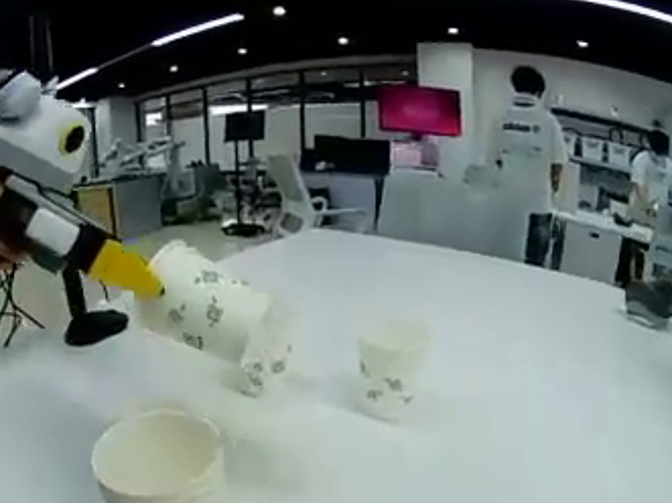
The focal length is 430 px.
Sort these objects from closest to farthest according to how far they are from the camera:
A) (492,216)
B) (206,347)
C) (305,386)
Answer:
(206,347) → (305,386) → (492,216)

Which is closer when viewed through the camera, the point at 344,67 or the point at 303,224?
the point at 303,224

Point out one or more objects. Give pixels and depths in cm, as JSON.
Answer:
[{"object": "lone cup", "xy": [390, 366], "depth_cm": 38.2}, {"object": "table", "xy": [579, 485], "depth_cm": 30.6}]

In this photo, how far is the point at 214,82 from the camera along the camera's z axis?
5779mm

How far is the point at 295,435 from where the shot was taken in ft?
1.216

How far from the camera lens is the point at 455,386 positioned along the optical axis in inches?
18.73

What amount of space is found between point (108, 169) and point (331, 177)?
3.081m

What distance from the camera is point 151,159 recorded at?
17.505ft

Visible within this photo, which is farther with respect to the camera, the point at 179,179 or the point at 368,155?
the point at 179,179

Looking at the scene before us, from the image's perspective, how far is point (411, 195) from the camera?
1.266 metres

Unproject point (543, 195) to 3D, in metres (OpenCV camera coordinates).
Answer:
(1.183, -0.360, 2.224)

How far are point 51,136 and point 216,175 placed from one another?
5.521 m

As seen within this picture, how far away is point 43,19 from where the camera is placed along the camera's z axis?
548 mm

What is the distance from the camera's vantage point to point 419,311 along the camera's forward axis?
27.68 inches

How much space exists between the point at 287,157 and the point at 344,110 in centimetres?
389.8

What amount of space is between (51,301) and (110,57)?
12.137 feet

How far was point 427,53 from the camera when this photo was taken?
4.874 meters

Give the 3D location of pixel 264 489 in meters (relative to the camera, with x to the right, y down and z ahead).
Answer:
(-0.052, 0.188, 0.296)
